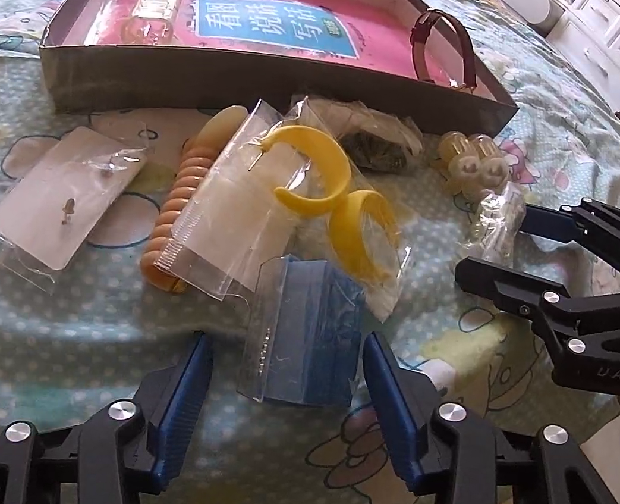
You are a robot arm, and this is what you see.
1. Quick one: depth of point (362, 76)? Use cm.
17.5 cm
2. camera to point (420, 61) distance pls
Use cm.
24.9 cm
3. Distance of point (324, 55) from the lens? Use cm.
23.7 cm
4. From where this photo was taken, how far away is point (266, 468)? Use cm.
10.4 cm
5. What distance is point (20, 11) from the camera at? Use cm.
17.8 cm
